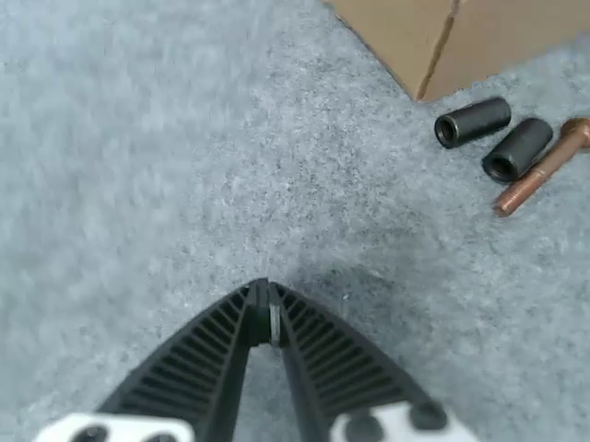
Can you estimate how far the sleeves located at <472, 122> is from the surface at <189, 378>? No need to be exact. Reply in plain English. About 7 inches.
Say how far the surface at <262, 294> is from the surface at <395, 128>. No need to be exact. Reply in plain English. Approximately 5 inches.
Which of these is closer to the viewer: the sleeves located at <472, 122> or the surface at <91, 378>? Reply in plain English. The surface at <91, 378> is the nearer one.
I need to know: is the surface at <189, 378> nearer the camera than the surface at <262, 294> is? yep
